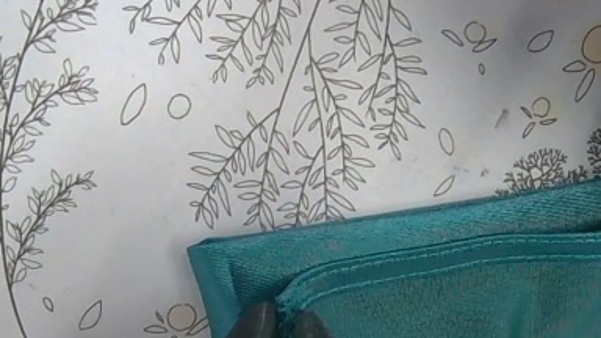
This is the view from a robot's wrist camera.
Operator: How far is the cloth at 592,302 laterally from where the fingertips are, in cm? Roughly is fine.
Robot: About 9 centimetres right.
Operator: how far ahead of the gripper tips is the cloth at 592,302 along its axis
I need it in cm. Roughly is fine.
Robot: 2 centimetres along the approach axis.
